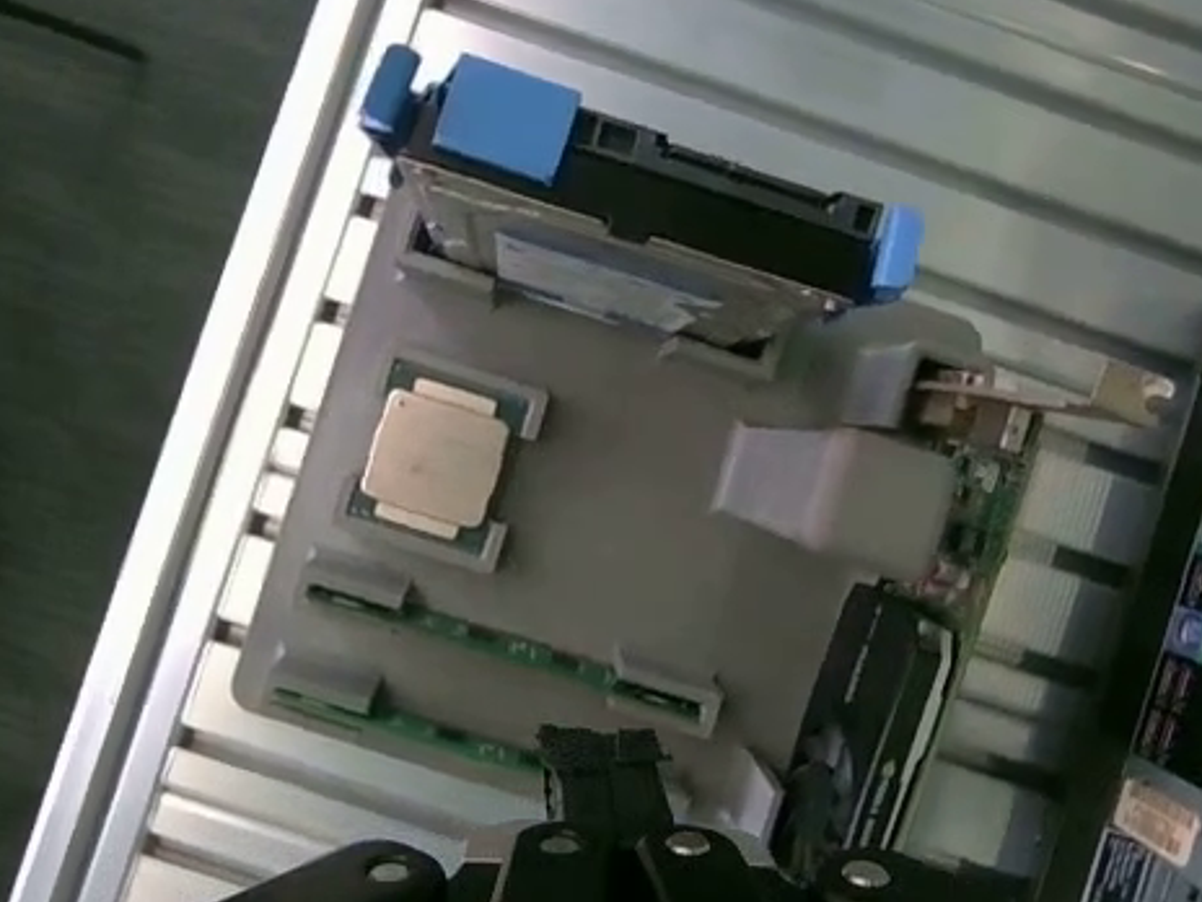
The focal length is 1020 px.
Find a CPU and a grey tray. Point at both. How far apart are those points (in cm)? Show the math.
CPU: at (428, 454), depth ~ 34.3 cm
Grey tray: at (633, 506), depth ~ 35.7 cm
Offset in the image plane ~ 7.2 cm
Depth offset = 35.7 - 34.3 = 1.4 cm
Total distance = sqrt(offset in the image plane**2 + depth offset**2) = sqrt(7.2**2 + 1.4**2) = 7.3 cm
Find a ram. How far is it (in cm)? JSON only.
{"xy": [488, 644], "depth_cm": 34.0}
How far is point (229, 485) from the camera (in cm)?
36.4
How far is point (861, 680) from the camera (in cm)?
30.6
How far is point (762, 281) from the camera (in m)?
0.219
